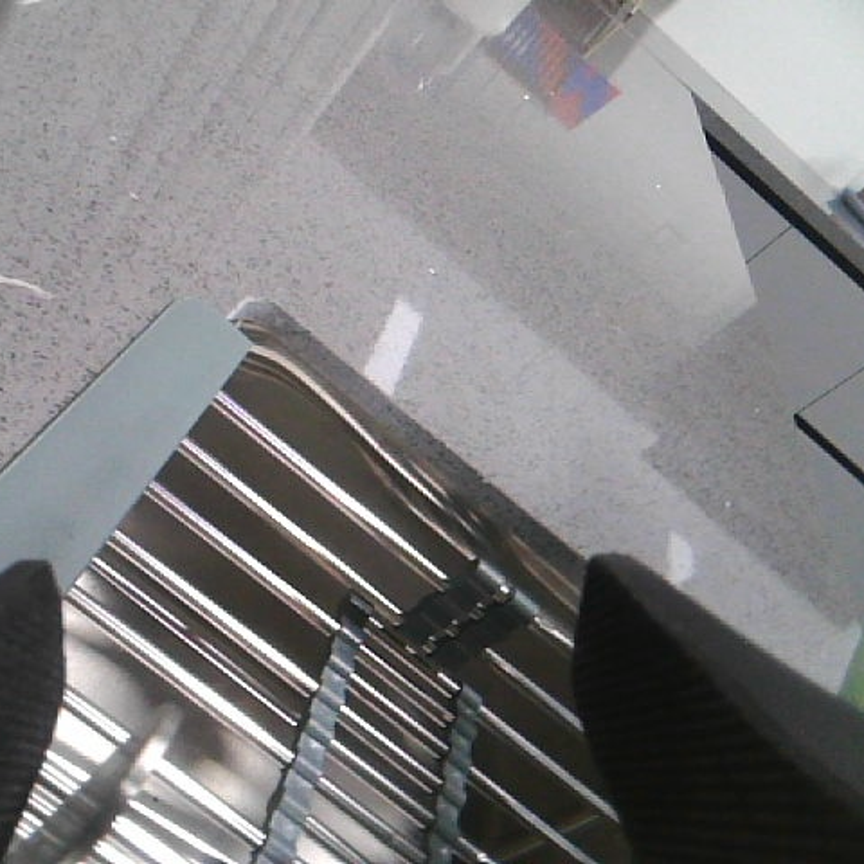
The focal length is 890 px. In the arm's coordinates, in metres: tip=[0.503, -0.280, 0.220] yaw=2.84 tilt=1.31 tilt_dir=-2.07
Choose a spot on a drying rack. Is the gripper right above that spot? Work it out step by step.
Drying rack: at (308, 593)
Spot straight below the gripper: below the picture
Error right in the picture: about 0.133 m
Error up in the picture: about 0.180 m
Picture right, in the arm's axes = (cos(yaw), sin(yaw)) = (cos(2.84), sin(2.84)) = (-0.955, 0.297)
Picture up, in the arm's axes = (-sin(yaw), cos(yaw)) = (-0.297, -0.955)
Move = error right * picture right + error up * picture up = 0.133 * (-0.955, 0.297) + 0.180 * (-0.297, -0.955) = (-0.180, -0.132) m
Target = tip + move = (0.503, -0.280) + (-0.180, -0.132) = (0.323, -0.412) m
Length of the move = sqrt((-0.180)^2 + (-0.132)^2) = 0.223 m
Lined up (within 0.02 m)? 0.223 >= 0.02, so no
